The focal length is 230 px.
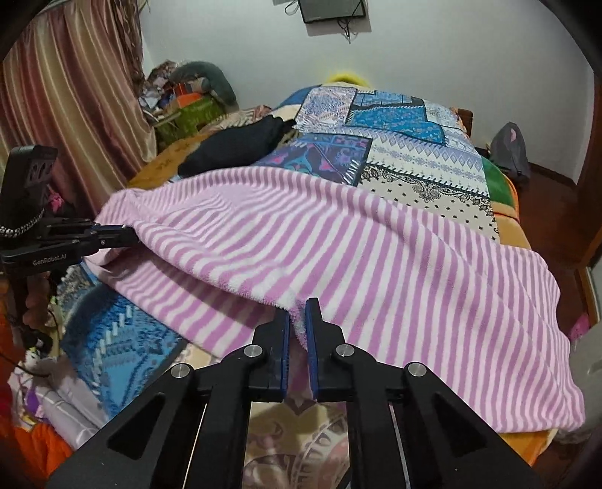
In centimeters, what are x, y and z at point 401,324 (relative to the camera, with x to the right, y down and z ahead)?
(7.3, 4.9, 13.9)

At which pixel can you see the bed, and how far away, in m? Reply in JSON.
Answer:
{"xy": [326, 154], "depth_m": 0.379}

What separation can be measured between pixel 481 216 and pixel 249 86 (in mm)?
1814

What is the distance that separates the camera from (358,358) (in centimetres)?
7.3

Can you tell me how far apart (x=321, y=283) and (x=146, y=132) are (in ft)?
6.618

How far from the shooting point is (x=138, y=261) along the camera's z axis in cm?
19.5

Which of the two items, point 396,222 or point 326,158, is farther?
point 326,158

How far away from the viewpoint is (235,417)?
4.9 centimetres

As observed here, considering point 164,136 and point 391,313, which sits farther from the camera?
point 164,136

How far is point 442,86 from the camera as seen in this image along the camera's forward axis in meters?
0.972

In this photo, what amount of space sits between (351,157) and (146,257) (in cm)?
33.9

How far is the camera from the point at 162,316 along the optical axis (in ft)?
0.475

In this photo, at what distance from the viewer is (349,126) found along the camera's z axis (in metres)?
0.416

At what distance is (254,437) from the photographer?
0.318ft

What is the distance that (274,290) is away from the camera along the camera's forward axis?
0.426 feet

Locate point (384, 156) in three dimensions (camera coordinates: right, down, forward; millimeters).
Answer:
(157, -163, 356)

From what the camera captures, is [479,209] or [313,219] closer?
[313,219]

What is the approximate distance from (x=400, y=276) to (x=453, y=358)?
0.077 m
